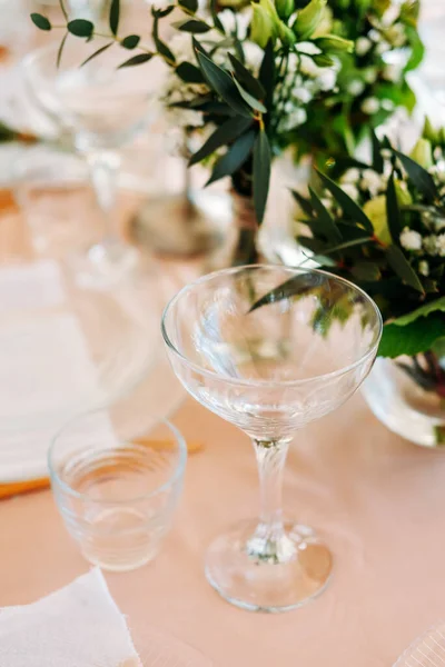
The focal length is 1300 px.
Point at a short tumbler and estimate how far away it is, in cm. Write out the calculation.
Pixel: (117, 485)
Edges: (115, 407), (120, 570)
Span in the image = √((120 − 115)² + (570 − 407)²) = 163 px
Actual span ≈ 8.0 cm
Depth = focal length × actual span / span in the image = 1300 × 8.0 / 163 = 63.8 cm
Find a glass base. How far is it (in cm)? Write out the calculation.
Pixel: (268, 567)
Edges: (206, 566), (330, 568)
Span in the image = √((330 − 206)² + (568 − 566)²) = 124 px
Actual span ≈ 5.9 cm
Depth = focal length × actual span / span in the image = 1300 × 5.9 / 124 = 61.9 cm
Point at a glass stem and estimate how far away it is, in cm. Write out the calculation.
Pixel: (270, 501)
Edges: (269, 561), (272, 440)
Span in the image = √((272 − 269)² + (561 − 440)²) = 121 px
Actual span ≈ 5.7 cm
Depth = focal length × actual span / span in the image = 1300 × 5.7 / 121 = 61.2 cm
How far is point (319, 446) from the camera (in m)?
0.679
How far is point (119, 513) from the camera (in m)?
0.624
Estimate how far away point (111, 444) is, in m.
0.653
